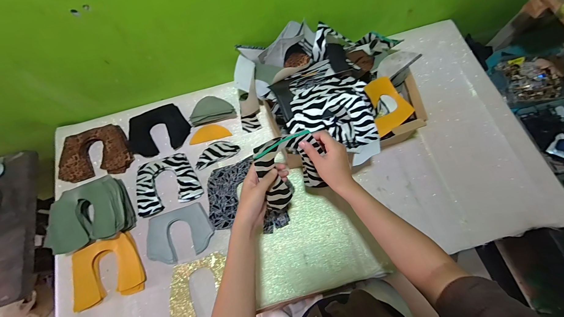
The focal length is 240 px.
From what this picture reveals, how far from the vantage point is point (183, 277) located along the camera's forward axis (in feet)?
1.83

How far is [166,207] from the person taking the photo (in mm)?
616

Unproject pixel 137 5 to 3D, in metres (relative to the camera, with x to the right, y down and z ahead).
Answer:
(-0.272, -0.288, 0.459)

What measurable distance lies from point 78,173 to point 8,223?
20.4 cm

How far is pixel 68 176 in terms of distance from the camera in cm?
62.5

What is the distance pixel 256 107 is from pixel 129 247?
0.46 metres

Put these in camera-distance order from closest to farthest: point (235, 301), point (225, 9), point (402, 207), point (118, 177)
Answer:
point (235, 301), point (225, 9), point (402, 207), point (118, 177)

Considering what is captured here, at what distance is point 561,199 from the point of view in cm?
54.9

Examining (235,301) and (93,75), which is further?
(93,75)

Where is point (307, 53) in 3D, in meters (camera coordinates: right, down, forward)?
(0.065, -0.266, 0.620)

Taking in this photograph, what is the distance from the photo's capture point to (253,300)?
385mm

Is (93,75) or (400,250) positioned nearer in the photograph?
(400,250)

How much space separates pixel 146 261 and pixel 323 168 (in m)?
0.47

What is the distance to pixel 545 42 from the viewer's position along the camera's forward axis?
2.948 ft

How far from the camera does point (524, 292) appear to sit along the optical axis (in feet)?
3.03

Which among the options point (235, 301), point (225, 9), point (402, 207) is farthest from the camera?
point (402, 207)

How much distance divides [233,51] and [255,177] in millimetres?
364

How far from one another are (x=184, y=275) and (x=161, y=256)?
0.236 feet

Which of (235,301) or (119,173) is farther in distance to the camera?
(119,173)

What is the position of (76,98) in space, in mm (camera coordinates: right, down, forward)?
(-531, -156, 632)

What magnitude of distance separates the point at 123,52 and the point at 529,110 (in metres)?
1.08

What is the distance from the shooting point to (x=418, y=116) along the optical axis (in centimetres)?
55.1

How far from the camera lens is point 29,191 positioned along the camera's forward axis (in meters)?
0.66
